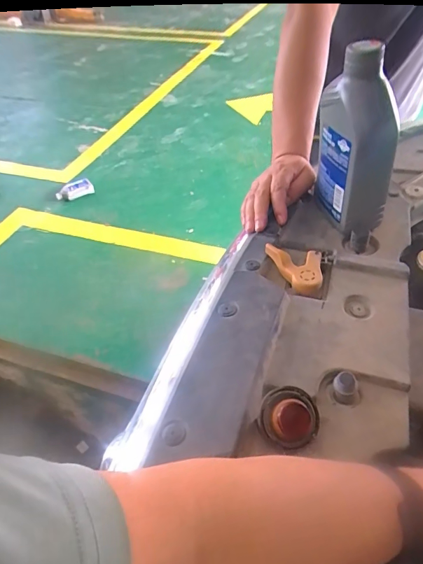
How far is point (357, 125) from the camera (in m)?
0.46
